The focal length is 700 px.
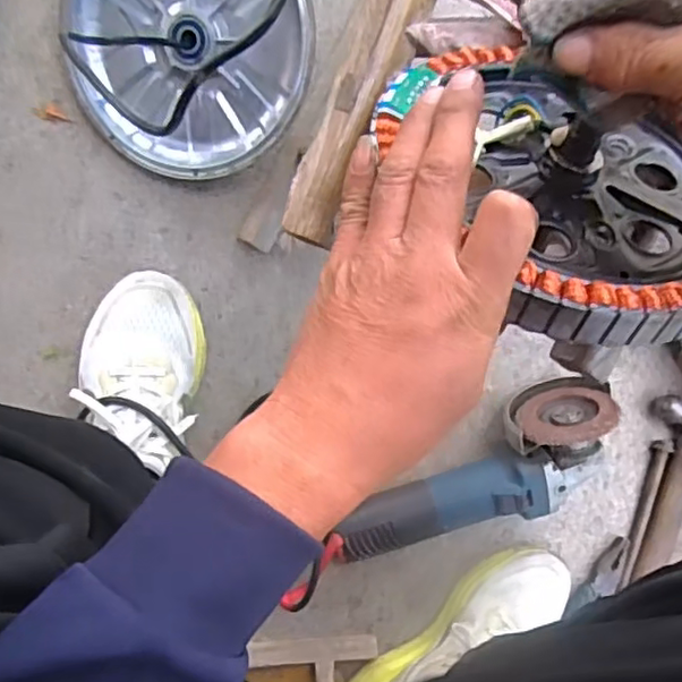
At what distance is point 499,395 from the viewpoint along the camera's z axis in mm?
705

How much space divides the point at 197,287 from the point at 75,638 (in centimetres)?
45.9

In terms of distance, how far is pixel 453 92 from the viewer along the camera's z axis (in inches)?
12.07

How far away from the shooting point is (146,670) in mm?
240

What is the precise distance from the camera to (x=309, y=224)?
0.376m

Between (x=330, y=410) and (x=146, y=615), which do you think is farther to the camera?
(x=330, y=410)

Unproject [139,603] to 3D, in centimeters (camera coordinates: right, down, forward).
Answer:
(-7.1, 9.3, 23.9)

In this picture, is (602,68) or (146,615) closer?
(146,615)

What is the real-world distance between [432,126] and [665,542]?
57.8 centimetres

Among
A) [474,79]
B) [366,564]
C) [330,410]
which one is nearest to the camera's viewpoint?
[330,410]

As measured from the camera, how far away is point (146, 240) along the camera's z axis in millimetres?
655

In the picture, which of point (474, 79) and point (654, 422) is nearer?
point (474, 79)

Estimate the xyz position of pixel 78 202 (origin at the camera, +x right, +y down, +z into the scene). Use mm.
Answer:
(-237, -123, 649)

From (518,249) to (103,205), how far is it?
0.481 meters

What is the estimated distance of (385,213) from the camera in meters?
0.295

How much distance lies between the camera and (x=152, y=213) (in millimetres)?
657

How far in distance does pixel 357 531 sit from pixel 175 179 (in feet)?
1.199

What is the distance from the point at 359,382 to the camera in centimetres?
27.7

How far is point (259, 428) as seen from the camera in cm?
28.0

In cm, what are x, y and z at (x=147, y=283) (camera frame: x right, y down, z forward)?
(-16.6, -4.7, 60.9)

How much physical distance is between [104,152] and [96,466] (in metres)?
0.340

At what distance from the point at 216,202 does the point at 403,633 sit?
1.531 feet

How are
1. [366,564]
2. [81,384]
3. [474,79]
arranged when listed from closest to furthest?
1. [474,79]
2. [81,384]
3. [366,564]
